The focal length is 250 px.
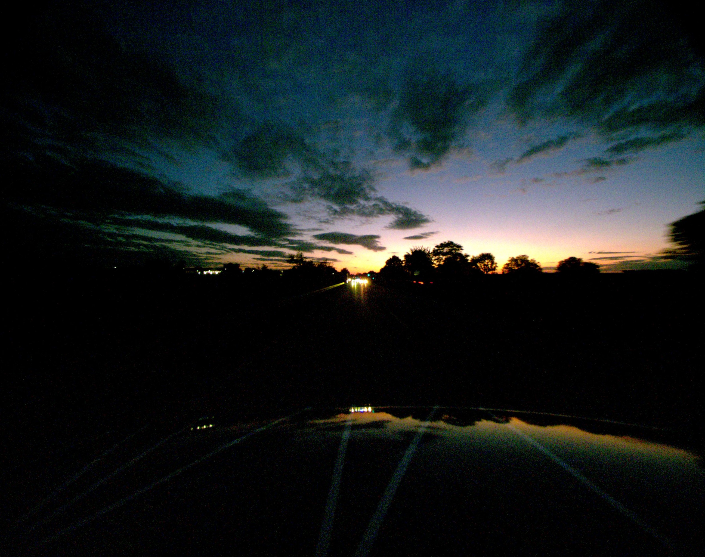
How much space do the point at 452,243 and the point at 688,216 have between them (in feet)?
121

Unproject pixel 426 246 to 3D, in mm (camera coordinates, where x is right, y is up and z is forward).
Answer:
(22527, 10769, 77132)

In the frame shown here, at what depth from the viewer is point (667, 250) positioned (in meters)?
20.5

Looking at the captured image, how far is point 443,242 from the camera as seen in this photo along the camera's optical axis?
60.2m

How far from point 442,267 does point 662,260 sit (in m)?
35.8

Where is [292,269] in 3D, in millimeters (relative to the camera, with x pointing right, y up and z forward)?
(-19251, 3751, 77654)

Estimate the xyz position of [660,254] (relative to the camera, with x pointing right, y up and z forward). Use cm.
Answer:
(2594, 228, 2096)

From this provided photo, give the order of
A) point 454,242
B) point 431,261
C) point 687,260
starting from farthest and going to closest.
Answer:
point 431,261 > point 454,242 > point 687,260

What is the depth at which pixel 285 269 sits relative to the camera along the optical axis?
7257 centimetres

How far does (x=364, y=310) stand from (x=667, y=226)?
2709 cm

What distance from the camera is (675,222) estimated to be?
20072 mm

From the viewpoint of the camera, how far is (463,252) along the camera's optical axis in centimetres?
5750

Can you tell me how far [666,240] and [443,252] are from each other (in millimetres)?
36378

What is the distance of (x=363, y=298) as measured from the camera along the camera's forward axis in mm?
20191

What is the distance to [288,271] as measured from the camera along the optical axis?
77.0 m

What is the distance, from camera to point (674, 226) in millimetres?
18162

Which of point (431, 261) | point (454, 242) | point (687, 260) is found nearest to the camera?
point (687, 260)

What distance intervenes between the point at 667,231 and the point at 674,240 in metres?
3.32

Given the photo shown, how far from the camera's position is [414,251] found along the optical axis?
7571 centimetres

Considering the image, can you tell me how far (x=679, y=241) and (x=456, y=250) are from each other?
122 ft

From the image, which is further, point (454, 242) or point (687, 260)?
point (454, 242)

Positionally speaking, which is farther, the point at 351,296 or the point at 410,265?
the point at 410,265

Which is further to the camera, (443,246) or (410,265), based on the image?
(410,265)
